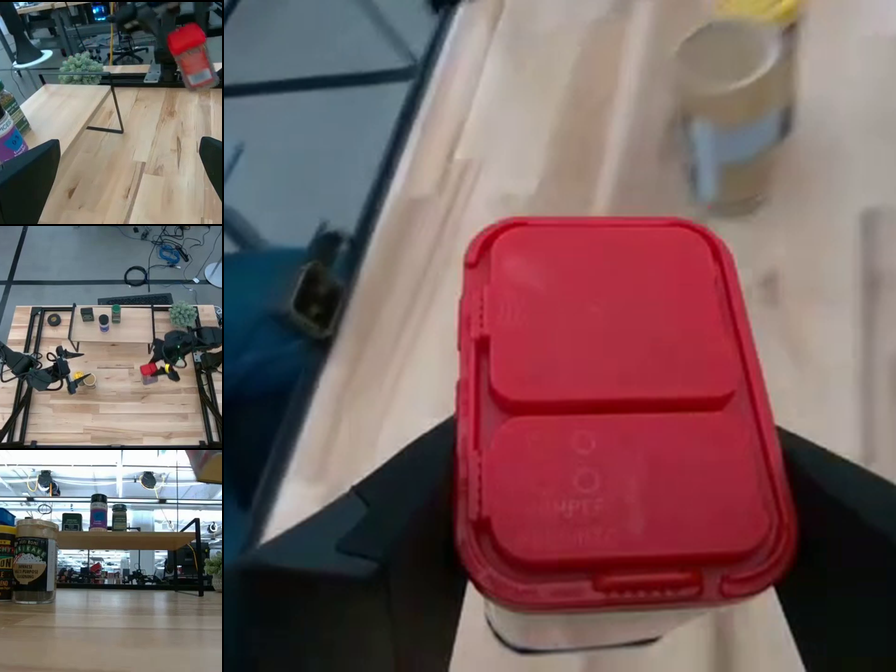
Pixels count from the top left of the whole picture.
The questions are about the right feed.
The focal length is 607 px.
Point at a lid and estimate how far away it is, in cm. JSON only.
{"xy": [766, 489], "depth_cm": 8.4}
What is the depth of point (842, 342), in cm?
35.3
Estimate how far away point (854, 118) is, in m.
0.42
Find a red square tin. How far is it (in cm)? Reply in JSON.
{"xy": [613, 420], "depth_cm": 8.6}
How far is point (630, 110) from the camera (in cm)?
47.8
